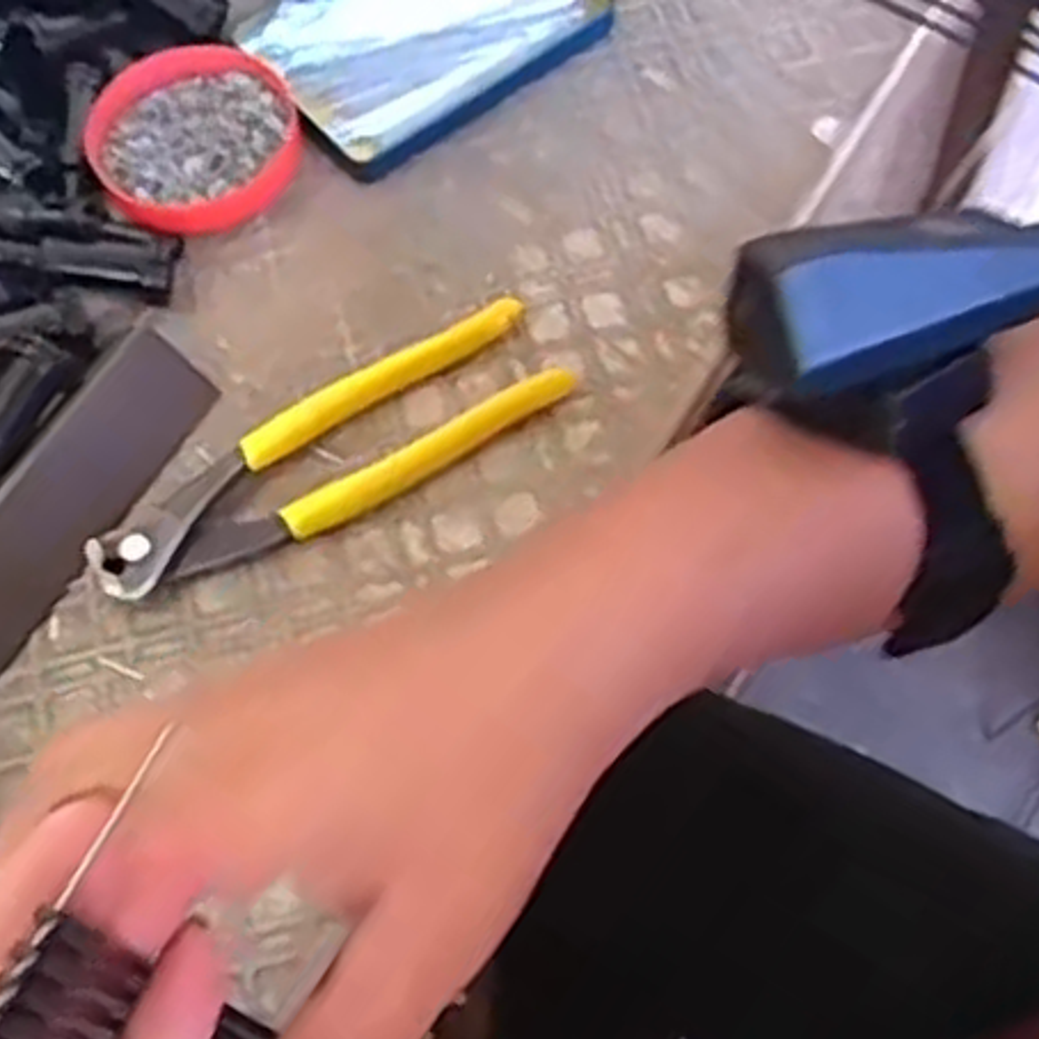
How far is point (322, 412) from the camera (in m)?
0.456
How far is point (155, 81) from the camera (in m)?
0.517
